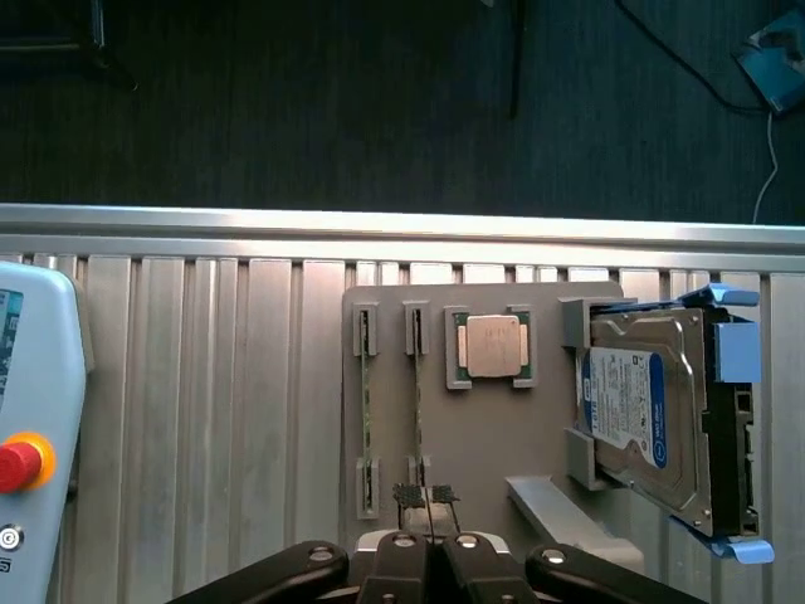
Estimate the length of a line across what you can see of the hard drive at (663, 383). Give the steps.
Real size ≈ 10.2 cm
Edge pixels: (660, 307), (669, 513)
Apparent size = √((669 − 660)² + (513 − 307)²) = 206 px
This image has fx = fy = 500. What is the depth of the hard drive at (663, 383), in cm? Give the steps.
Depth = focal length × real size / apparent size = 500 × 10.2 / 206 = 24.8 cm
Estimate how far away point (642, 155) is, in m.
1.269
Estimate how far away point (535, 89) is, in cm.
126.4
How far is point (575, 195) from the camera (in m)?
1.249
